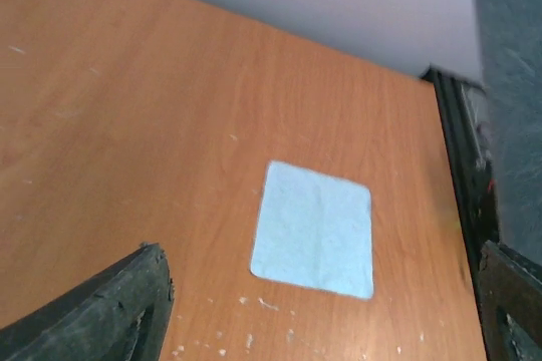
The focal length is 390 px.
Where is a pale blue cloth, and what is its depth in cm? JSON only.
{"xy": [313, 243], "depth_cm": 42.4}
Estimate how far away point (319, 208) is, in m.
0.454
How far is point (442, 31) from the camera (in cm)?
68.7
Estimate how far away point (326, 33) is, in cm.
69.7
